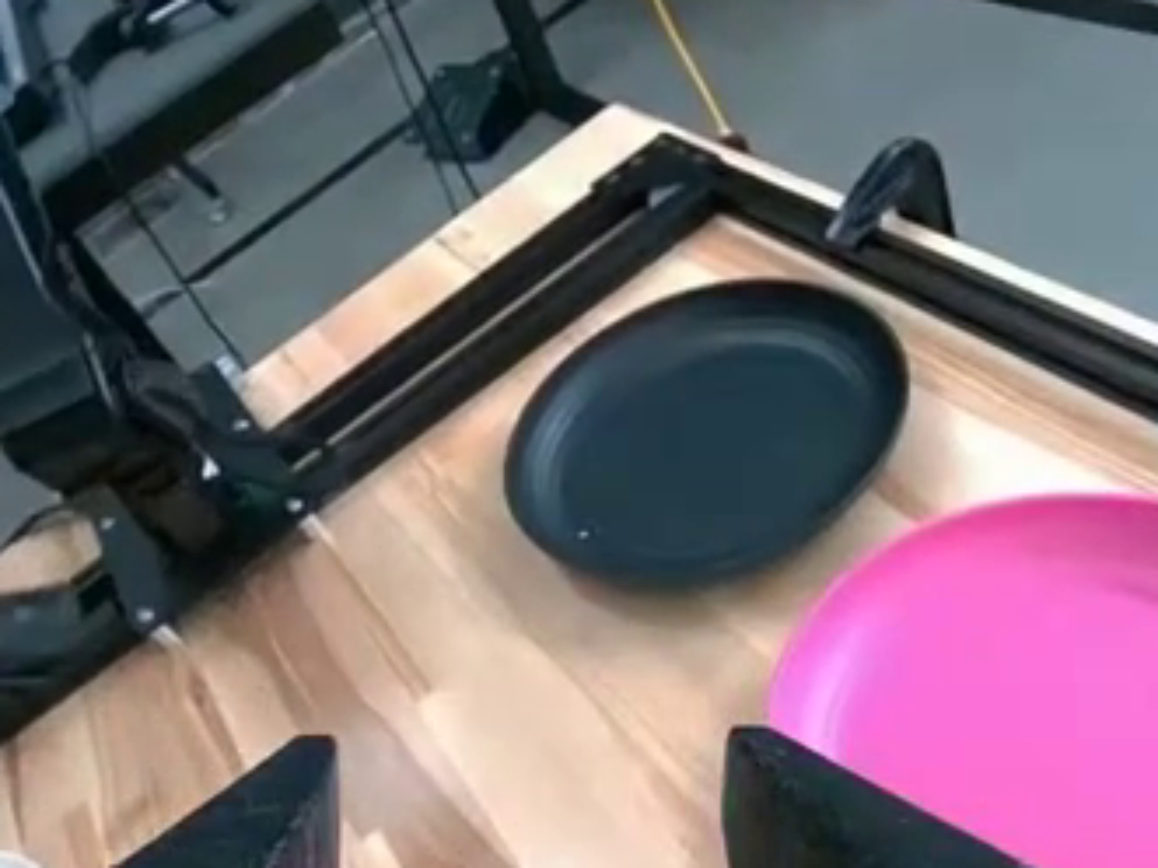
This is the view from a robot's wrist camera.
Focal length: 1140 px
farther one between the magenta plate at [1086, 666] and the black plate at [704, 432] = the black plate
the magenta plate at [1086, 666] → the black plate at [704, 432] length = 0.215 m
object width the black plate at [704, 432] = 0.197 m
